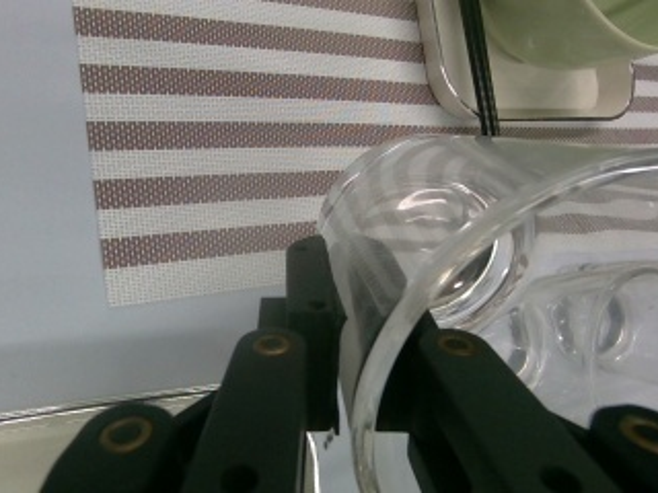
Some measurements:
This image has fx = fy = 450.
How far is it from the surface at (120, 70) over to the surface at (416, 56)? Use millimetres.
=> About 148 millimetres.
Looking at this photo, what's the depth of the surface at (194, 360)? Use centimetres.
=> About 17.3 centimetres.
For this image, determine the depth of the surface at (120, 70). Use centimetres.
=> About 16.9 centimetres.
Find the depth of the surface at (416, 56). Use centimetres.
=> About 23.8 centimetres.
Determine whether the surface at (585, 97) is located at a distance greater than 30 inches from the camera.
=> No.
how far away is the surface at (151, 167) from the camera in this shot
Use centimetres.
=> About 17.1 centimetres.
